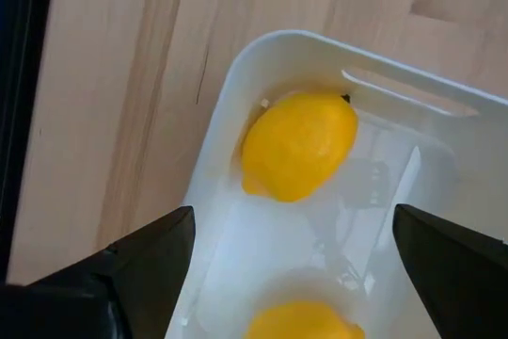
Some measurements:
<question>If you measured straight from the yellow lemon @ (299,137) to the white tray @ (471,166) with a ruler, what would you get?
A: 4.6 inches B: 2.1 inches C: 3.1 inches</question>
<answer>A</answer>
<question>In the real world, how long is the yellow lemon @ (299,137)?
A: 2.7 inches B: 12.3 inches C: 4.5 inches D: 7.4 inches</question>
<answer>A</answer>
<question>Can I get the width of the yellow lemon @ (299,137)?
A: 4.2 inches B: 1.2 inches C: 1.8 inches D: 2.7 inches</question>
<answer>C</answer>
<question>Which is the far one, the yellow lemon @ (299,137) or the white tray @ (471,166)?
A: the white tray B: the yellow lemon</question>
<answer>A</answer>
